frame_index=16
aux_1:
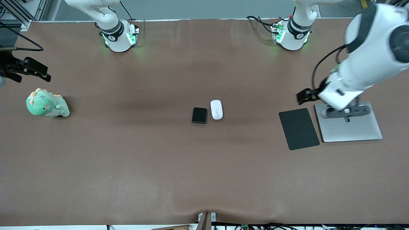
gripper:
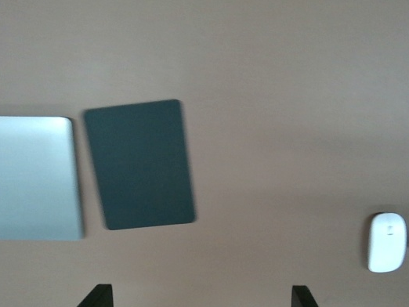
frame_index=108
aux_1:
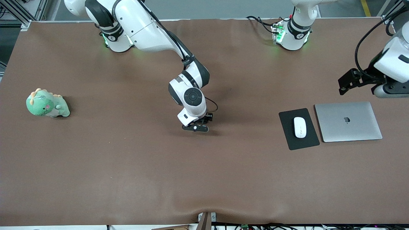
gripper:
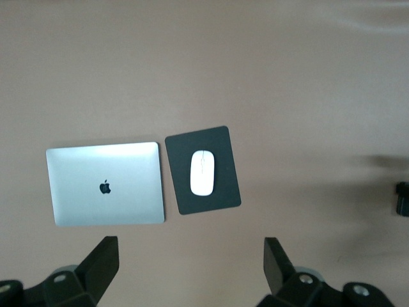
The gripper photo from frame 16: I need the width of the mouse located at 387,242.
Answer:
The mouse located at 387,242 measures 2.6 inches across.
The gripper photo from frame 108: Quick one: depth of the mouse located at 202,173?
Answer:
Along the camera's viewing axis, the mouse located at 202,173 is 24.1 inches out.
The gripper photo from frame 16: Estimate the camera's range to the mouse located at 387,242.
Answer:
Looking through the camera, the mouse located at 387,242 is about 20.4 inches away.
